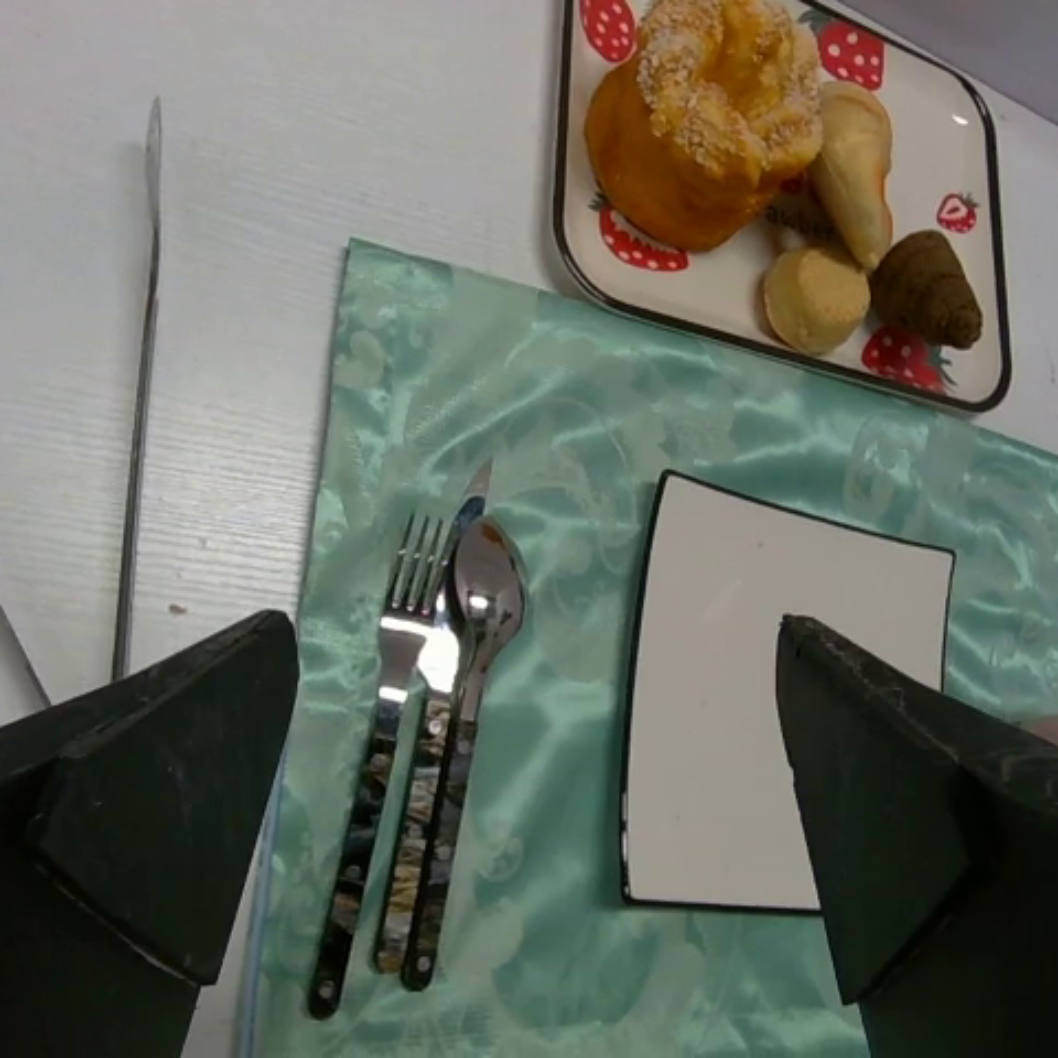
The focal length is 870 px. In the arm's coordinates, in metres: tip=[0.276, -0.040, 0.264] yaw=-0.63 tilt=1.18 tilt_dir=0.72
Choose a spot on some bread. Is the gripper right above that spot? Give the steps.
Bread: pixel (699, 126)
Where the gripper would land: (280, 700)
Offset right in the picture: about 0.162 m
Offset up in the picture: about 0.278 m
Picture right, in the arm's axes = (cos(yaw), sin(yaw)) = (cos(-0.63), sin(-0.63)) = (0.808, -0.589)
Picture up, in the arm's axes = (-sin(yaw), cos(yaw)) = (0.589, 0.808)
Move = offset right * picture right + offset up * picture up = 0.162 * (0.808, -0.589) + 0.278 * (0.589, 0.808) = (0.295, 0.129) m
Goal = tip + move = (0.276, -0.040) + (0.295, 0.129) = (0.571, 0.089) m
Distance to move = sqrt(0.295^2 + 0.129^2) = 0.322 m
Lined up (within 0.02 m)? 0.322 >= 0.02, so no
